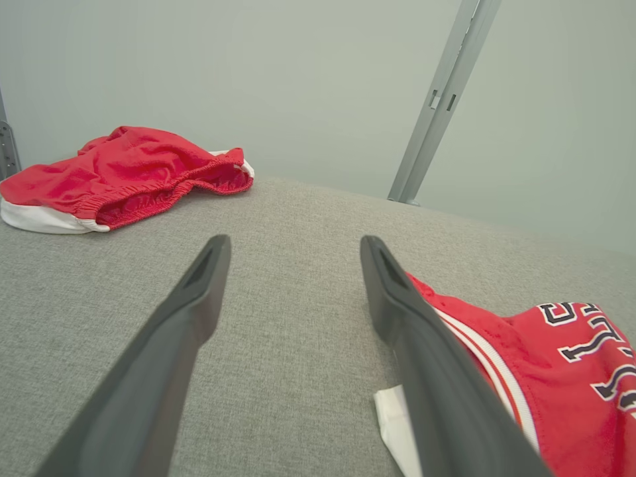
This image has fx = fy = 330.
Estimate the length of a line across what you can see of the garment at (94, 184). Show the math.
Actual size ≈ 20.3 cm
Edges: (1, 212), (206, 151)
Size in pixels = sqrt((206 - 1)^2 + (212 - 151)^2) = 214 px
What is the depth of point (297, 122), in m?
0.673
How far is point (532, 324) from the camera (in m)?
0.236
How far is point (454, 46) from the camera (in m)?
0.577
